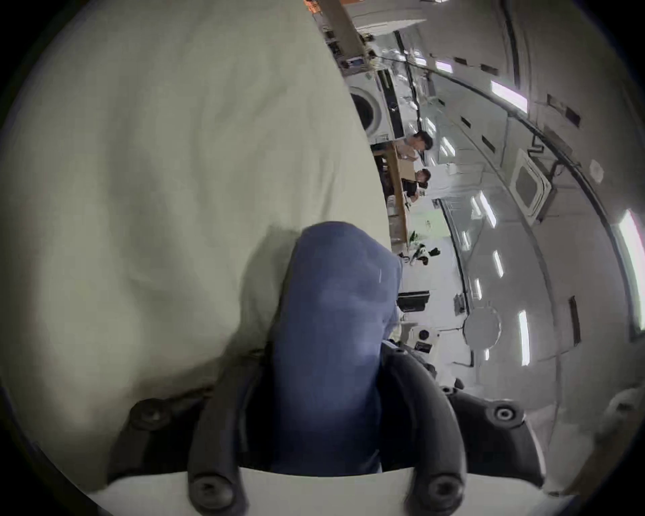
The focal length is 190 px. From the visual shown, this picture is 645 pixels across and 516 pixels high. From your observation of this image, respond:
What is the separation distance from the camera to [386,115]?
3.552ft

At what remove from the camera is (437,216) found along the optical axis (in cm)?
502.8

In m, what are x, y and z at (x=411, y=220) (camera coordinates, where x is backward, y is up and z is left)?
(-5.180, 1.110, -2.613)

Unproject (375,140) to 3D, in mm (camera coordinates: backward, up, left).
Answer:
(-1291, 935, -415)

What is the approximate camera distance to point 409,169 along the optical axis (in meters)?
1.792

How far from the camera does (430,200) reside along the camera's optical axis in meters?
6.356

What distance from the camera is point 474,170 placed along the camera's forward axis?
496.8 cm

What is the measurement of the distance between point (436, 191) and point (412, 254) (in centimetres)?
377.3

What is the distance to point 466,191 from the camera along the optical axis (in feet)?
18.592

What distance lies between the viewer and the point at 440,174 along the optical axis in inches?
218.86

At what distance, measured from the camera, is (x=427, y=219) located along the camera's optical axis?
5069 millimetres

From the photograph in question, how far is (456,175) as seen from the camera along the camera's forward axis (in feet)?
17.528

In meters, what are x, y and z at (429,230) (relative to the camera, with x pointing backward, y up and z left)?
(-4.873, 0.786, -3.032)

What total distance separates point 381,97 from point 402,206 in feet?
3.728
